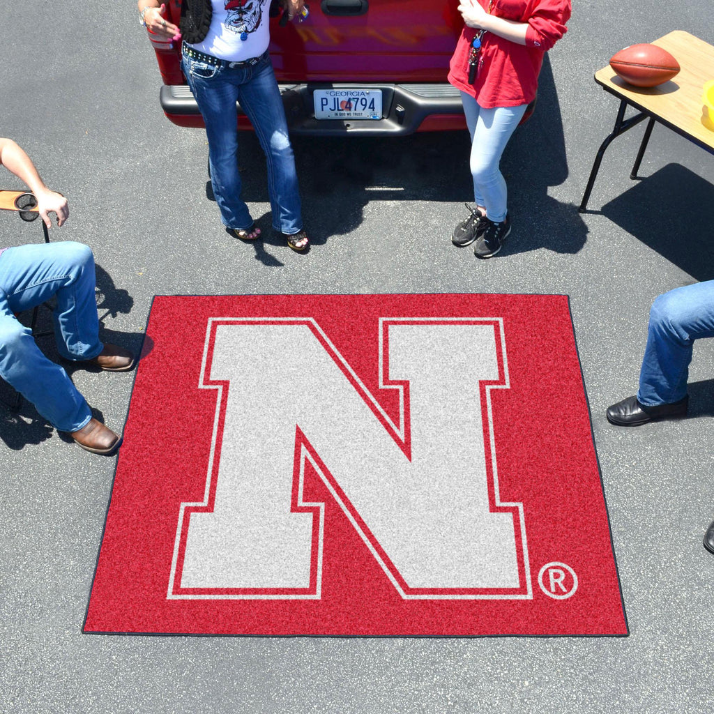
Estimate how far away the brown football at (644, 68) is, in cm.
332.6
